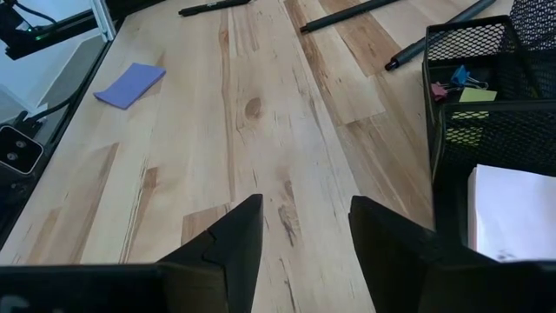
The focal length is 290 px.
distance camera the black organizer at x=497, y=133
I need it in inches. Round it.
6in
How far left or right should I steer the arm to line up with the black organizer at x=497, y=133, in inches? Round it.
right 4in
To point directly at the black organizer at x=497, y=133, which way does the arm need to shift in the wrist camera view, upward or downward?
up
